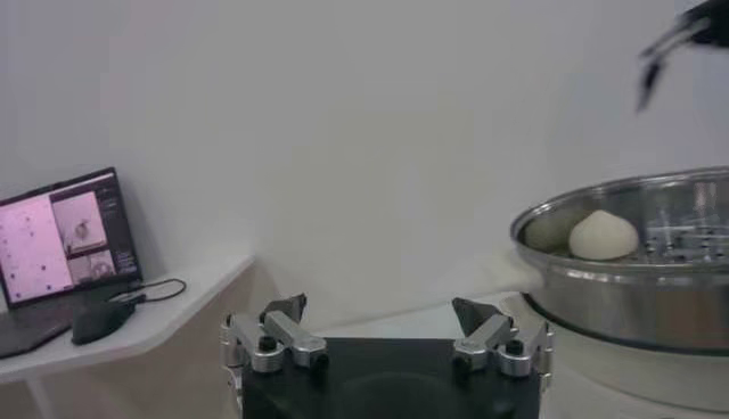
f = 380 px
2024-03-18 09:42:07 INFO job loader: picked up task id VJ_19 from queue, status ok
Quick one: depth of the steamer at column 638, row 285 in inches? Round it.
around 11 inches
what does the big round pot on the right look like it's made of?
it looks like shiny metal, probably stainless steel.
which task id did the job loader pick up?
the job loader picked up task id VJ_19.
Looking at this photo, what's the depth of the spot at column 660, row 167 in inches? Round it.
around 26 inches
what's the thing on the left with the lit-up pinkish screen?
an open laptop
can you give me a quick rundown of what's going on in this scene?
a gripper with two metal-jointed fingers is at the bottom of the view, facing a plain pale wall. on the right there's a round metal pan with a white bun-shaped item in it, and a dark tool pokes in from the top corner. on the left, an open laptop sits on a white surface with a small black device and a cable beside it.
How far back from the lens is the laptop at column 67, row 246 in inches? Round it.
around 32 inches
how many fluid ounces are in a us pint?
there are 16 us fluid ounces in a us pint.
